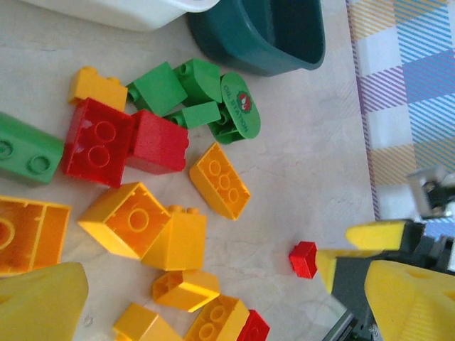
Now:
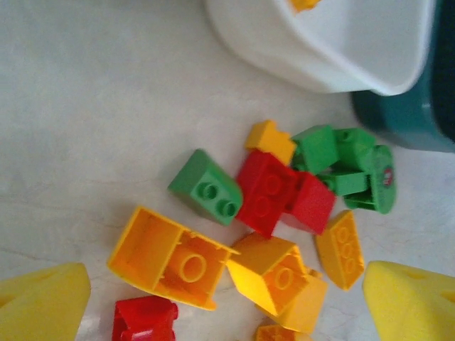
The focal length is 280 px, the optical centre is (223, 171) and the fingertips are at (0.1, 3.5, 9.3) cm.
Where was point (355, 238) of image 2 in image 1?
[230, 168]
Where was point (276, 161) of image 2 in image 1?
[102, 106]
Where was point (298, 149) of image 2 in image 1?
[134, 93]
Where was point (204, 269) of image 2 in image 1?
[13, 232]
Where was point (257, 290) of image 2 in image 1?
[112, 240]
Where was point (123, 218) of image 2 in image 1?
out of view
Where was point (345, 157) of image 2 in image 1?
[192, 91]
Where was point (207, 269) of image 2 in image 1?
[19, 231]
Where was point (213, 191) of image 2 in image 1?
[9, 148]
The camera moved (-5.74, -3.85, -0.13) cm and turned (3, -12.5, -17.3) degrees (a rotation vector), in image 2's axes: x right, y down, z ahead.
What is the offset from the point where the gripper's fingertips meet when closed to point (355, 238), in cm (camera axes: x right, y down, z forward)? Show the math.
In image 1: (230, 168)
Lens distortion: small
Corrected for the turn = (230, 168) rotated by (-3, 12.5, 17.3) degrees = (290, 194)
Disparity in x = 290 - 355 = -65 px
Pixels from centre = 290 - 223 = 67 px
Depth = (focal length · move right - pixels from centre · move ahead) / disparity = (280 · (-5.74) - 67 · (-0.13)) / (-65) = (-1607.2 - (-8.71)) / (-65) = -1598.49 / (-65) = 24.6 cm
Right of the camera = (x - centre x) · depth / focal length = (355 - 223) · 24.6 / 280 = 11.6 cm
Down from the camera = (y - centre y) · depth / focal length = (238 - 171) · 24.6 / 280 = 5.9 cm
Offset = (right, down, depth) - fingertips = (11.6, 5.9, 24.6) - (0.1, 3.5, 9.3) = (11.5, 2.4, 15.3) cm
Between the fingers? no
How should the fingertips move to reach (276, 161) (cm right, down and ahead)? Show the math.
In image 1: (102, 106)
Lens distortion: small
Corrected for the turn = (102, 106) rotated by (-3, 12.5, 17.3) degrees = (190, 103)
Disparity in x = 190 - 276 = -86 px
Pixels from centre = 190 - 223 = -33 px
Depth = (focal length · move right - pixels from centre · move ahead) / disparity = (280 · (-5.74) - (-33) · (-0.13)) / (-86) = (-1607.2 - 4.29) / (-86) = -1611.49 / (-86) = 18.7 cm
Right of the camera = (x - centre x) · depth / focal length = (276 - 223) · 18.7 / 280 = 3.5 cm
Down from the camera = (y - centre y) · depth / focal length = (161 - 171) · 18.7 / 280 = -0.7 cm
Offset = (right, down, depth) - fingertips = (3.5, -0.7, 18.7) - (0.1, 3.5, 9.3) = (3.4, -4.2, 9.4) cm
Between the fingers? no
